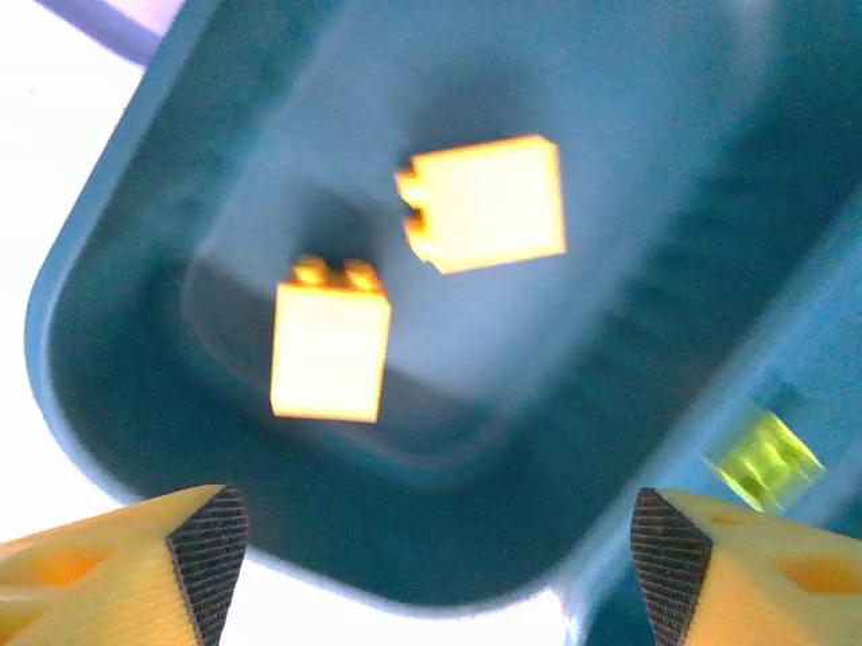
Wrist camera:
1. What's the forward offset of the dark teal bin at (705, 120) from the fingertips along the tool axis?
That'd be 13.5 centimetres.
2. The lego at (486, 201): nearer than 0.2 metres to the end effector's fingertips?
Yes
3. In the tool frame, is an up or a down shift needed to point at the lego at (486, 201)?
The gripper should go up.
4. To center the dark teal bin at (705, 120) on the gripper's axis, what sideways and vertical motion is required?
Shift 9.6 centimetres right and 5.2 centimetres up.
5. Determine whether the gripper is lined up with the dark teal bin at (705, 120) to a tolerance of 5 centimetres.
No
